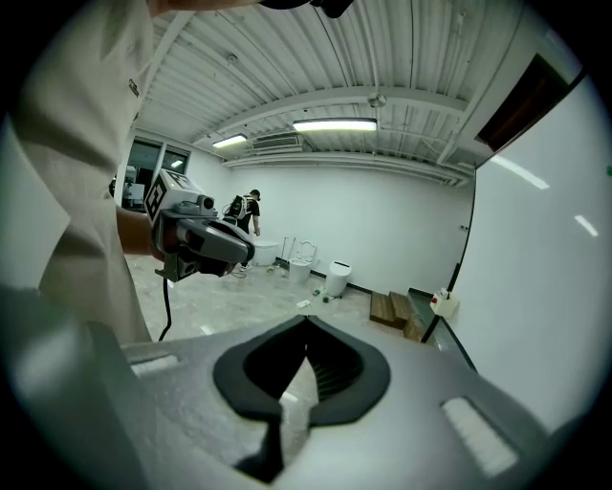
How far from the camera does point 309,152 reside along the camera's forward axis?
2.695m

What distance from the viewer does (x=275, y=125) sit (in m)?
2.304

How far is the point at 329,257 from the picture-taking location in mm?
3112

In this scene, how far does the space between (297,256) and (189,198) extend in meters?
2.810

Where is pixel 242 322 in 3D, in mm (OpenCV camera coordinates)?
(-709, 848, 1379)

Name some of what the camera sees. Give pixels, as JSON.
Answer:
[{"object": "whiteboard", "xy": [549, 286]}]

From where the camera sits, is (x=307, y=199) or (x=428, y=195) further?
(x=307, y=199)

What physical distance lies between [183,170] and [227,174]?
1437 millimetres

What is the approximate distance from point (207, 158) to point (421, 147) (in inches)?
214.43

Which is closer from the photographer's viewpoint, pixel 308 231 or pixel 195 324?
pixel 195 324

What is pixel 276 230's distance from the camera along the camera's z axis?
3.638 metres

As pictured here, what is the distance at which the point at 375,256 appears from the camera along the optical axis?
8.877ft

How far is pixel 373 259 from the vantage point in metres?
2.727

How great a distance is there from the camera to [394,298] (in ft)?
7.524

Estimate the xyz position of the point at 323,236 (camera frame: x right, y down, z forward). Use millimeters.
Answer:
(354, -160, 3129)

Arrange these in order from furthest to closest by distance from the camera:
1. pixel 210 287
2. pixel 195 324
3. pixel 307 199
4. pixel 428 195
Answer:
pixel 307 199 → pixel 428 195 → pixel 210 287 → pixel 195 324

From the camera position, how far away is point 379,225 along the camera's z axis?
2.636 metres

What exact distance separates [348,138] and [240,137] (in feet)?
6.952
